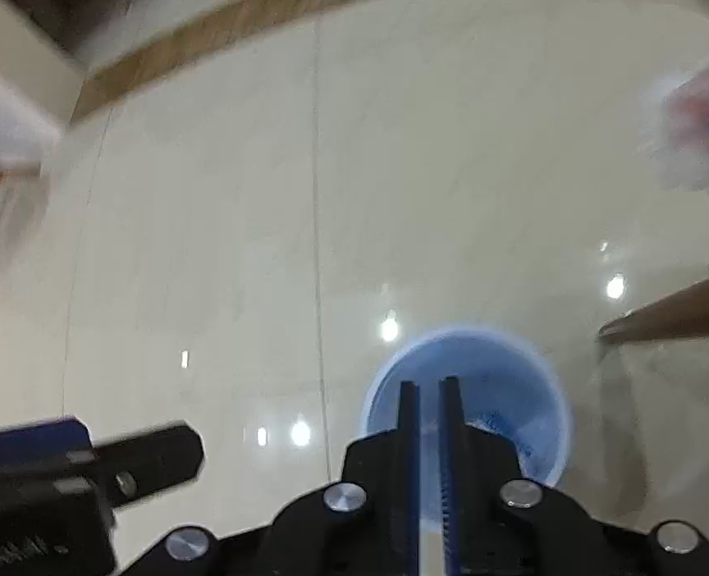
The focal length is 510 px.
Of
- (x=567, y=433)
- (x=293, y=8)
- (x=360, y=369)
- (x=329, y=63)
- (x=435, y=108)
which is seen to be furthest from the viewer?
(x=293, y=8)

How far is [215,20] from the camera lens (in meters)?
1.45

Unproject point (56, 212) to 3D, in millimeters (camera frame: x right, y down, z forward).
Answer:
(-985, -231, 1434)

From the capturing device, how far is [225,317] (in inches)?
40.47

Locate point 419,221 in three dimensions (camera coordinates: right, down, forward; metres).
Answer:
(0.121, -0.123, 0.933)

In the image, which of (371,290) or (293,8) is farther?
(293,8)

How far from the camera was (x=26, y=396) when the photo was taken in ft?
4.06

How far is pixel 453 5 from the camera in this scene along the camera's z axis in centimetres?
109.5

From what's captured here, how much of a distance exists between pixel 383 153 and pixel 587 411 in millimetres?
637

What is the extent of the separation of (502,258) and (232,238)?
0.58m

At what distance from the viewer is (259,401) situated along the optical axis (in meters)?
0.94

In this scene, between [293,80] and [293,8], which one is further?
[293,8]

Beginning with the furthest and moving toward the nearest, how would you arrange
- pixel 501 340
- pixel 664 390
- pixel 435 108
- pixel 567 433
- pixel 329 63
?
pixel 329 63
pixel 435 108
pixel 664 390
pixel 501 340
pixel 567 433

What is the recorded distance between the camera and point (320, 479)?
2.777 ft

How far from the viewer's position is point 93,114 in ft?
5.09

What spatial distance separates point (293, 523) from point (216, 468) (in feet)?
3.11

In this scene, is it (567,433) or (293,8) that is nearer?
(567,433)

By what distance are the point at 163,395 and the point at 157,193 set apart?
530 mm

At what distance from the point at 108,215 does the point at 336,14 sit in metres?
0.83

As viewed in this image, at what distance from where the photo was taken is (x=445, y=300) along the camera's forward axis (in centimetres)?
86.5

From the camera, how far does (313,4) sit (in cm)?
128.6

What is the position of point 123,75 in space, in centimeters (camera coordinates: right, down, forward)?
(-84.6, -73.4, 155.6)

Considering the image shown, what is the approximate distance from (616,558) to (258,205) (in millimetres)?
1081
